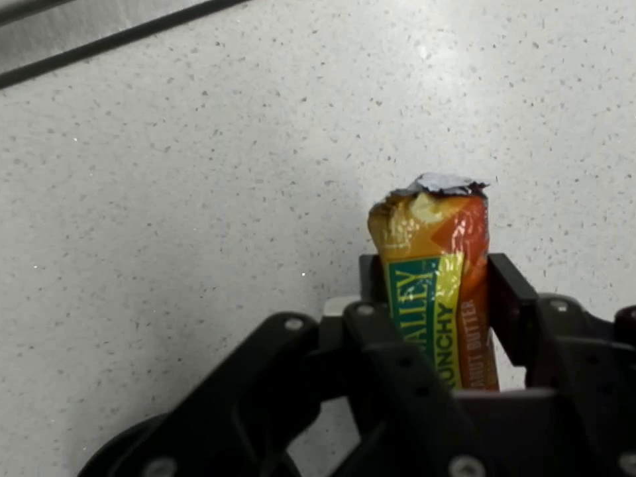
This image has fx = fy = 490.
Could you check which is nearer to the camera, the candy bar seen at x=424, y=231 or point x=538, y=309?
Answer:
point x=538, y=309
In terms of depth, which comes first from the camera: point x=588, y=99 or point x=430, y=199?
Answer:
point x=430, y=199
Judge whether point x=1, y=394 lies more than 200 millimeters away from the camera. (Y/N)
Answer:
Y
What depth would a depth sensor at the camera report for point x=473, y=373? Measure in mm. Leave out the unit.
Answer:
159
